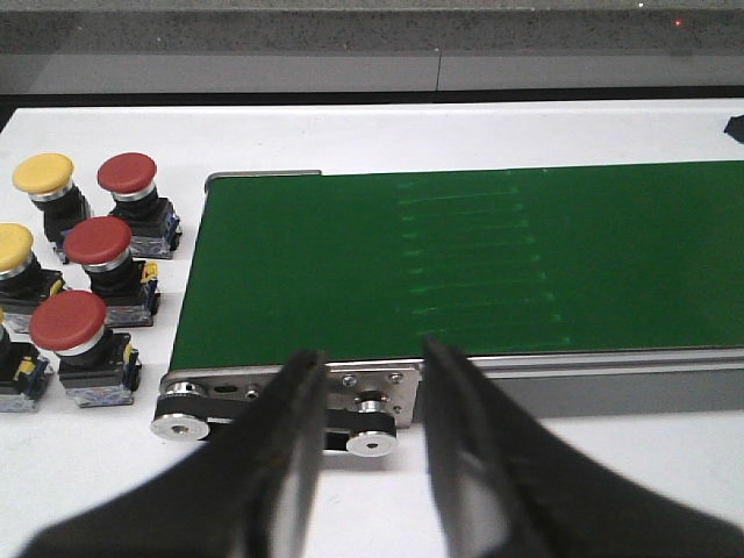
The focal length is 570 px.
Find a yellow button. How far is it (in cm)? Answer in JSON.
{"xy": [42, 173], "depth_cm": 38.2}
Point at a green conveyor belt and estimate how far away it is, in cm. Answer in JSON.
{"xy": [579, 258], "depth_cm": 34.1}
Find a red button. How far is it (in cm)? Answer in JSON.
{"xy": [68, 319], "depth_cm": 30.6}
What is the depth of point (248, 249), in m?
0.348
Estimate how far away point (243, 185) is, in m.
0.386
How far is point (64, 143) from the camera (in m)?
0.527
